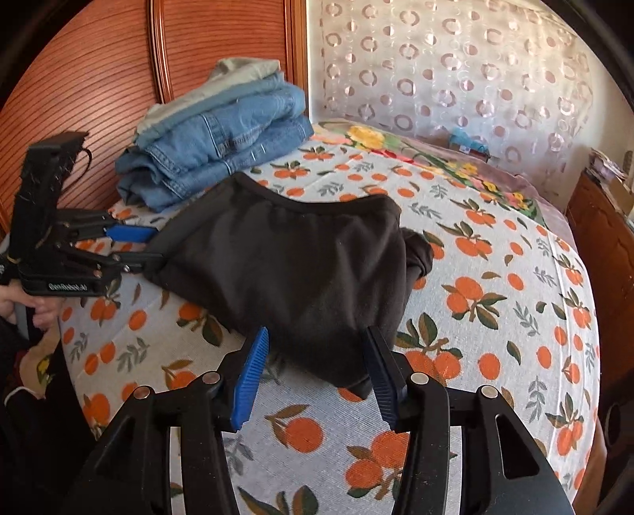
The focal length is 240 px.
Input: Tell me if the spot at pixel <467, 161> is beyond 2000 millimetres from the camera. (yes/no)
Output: No.
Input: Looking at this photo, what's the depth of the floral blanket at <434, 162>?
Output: 946 millimetres.
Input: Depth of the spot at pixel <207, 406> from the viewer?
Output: 62 millimetres.
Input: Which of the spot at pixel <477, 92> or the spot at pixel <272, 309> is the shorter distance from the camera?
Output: The spot at pixel <272, 309>.
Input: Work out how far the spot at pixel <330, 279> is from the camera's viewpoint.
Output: 137 millimetres.
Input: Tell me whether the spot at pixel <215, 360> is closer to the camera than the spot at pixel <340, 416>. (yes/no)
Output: No.
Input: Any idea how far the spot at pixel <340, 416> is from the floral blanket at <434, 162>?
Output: 1138 millimetres.
